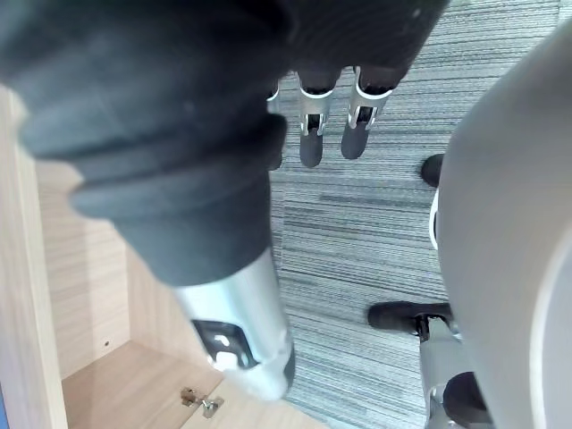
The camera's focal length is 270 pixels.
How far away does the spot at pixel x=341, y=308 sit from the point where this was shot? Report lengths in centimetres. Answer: Roughly 65.8 cm
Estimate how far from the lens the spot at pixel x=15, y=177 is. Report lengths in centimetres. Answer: Roughly 29.2 cm
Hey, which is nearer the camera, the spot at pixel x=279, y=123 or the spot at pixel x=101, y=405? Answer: The spot at pixel x=279, y=123
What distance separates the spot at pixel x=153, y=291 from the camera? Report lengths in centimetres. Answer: Roughly 78.1 cm
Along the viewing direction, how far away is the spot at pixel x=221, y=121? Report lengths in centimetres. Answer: Roughly 4.3 cm
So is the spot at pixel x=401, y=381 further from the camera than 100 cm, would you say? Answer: No
